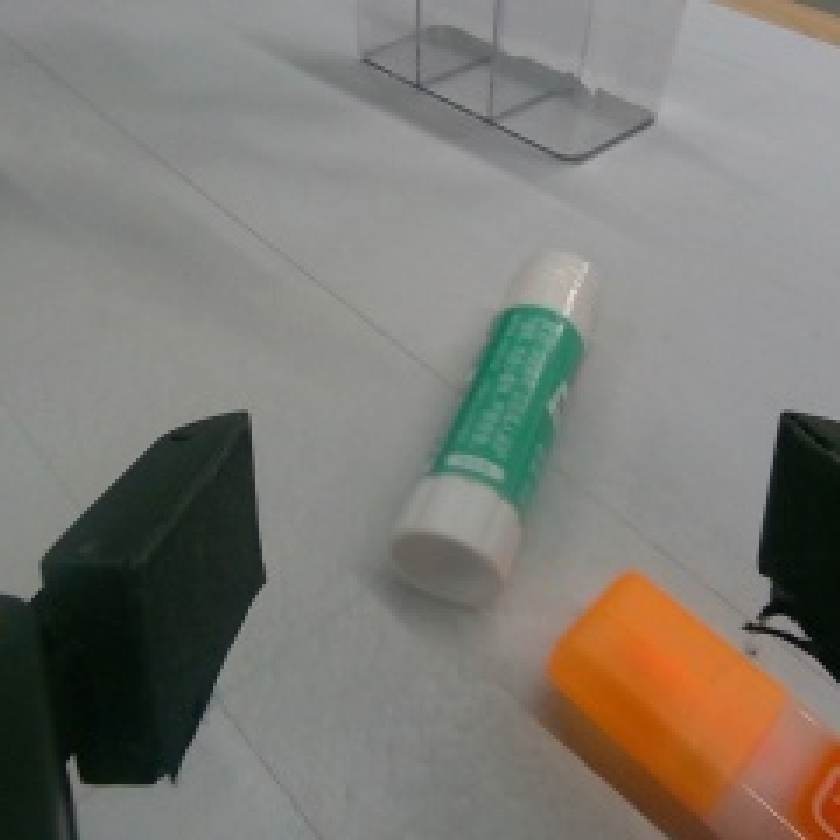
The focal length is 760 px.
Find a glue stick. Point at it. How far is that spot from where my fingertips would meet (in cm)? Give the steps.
Where the fingertips would meet: at (503, 463), depth ~ 11.2 cm
Glue stick: at (456, 533), depth ~ 14.6 cm
Ahead = object depth - fingertip depth = 14.6 - 11.2 = 3.4 cm
Right of the fingertips ~ -0.6 cm
Down from the fingertips ~ 1.6 cm
Straight-line distance = sqrt(ahead**2 + right**2 + down**2) = sqrt(3.4**2 + (-0.6)**2 + 1.6**2) = 3.8 cm
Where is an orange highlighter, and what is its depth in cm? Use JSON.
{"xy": [698, 715], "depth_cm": 13.0}
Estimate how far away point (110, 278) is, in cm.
23.4
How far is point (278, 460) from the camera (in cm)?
18.8
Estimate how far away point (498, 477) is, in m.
0.155
